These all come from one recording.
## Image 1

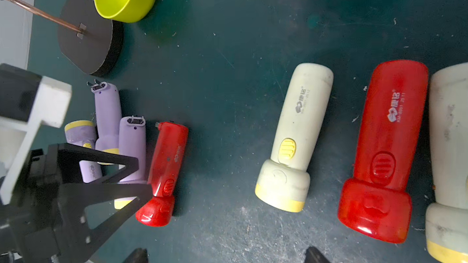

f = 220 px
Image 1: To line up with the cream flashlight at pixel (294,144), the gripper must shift right.
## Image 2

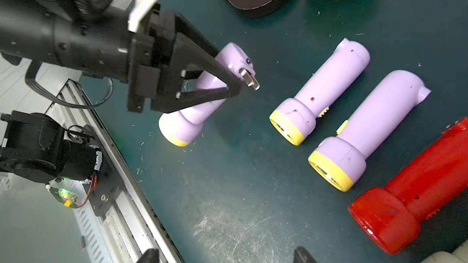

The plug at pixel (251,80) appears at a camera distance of 8.9 inches.
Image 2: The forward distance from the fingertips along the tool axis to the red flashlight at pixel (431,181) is 3.3 inches.
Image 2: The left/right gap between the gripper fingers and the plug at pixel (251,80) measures 1.1 inches to the right.
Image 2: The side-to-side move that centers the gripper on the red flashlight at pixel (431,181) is 6.6 inches to the right.
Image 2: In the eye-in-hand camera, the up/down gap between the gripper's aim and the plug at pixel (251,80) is 1.3 inches up.
